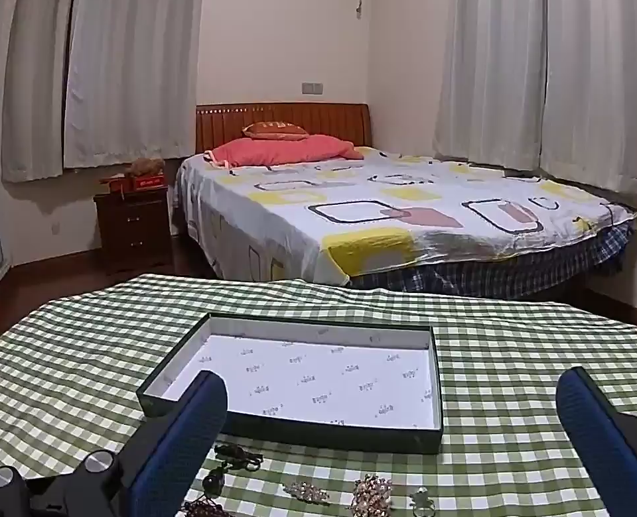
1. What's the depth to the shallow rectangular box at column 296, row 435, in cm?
Approximately 37.0cm
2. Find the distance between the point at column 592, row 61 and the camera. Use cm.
Approximately 131.0cm
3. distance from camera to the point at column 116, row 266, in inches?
Approximately 88.2in
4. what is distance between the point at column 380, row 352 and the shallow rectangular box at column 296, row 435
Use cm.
Approximately 20.2cm
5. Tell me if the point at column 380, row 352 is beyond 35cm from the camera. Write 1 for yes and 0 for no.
1
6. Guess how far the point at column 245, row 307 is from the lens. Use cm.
Approximately 68.6cm
